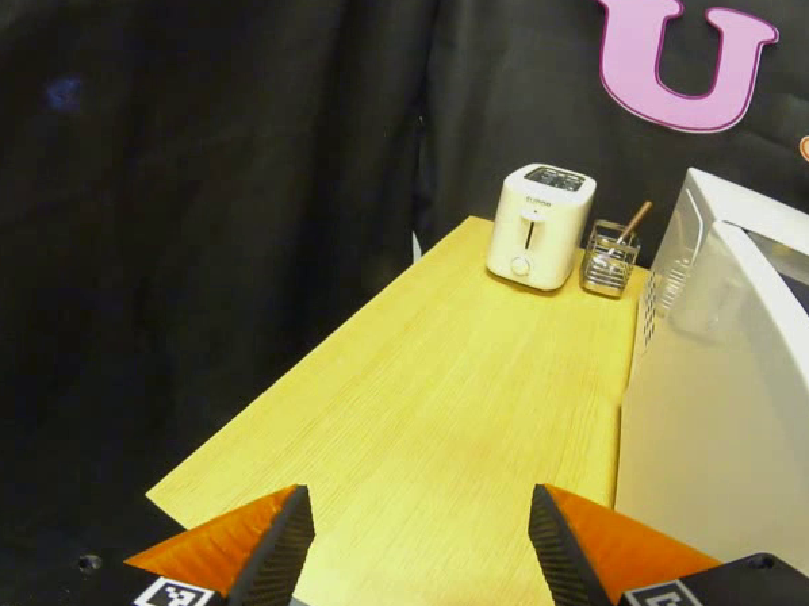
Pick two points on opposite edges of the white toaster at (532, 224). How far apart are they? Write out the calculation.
Actual span ≈ 12.6 cm
Opposite edges: (495, 214), (580, 238)
Span in the image = √((580 − 495)² + (238 − 214)²) = 88 px
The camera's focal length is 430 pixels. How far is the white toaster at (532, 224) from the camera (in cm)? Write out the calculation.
Distance from the camera = focal length × actual span ÷ span in the image = 430 × 12.6 ÷ 88 = 61.6 cm
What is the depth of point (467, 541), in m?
0.285
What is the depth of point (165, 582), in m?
0.061
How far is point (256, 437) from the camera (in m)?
0.338
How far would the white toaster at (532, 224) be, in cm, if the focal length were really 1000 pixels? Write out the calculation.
Distance from the camera = focal length × actual span ÷ span in the image = 1000 × 12.6 ÷ 88 = 143.2 cm
